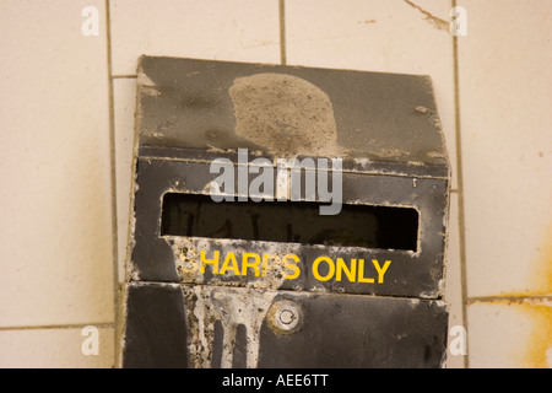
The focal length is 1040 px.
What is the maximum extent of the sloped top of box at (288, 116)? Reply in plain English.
A ruler laid along the sloped top of box at (288, 116) would read about 24.1 cm.
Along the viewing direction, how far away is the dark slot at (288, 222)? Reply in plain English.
From the lens, the dark slot at (288, 222) is about 85.9 cm away.
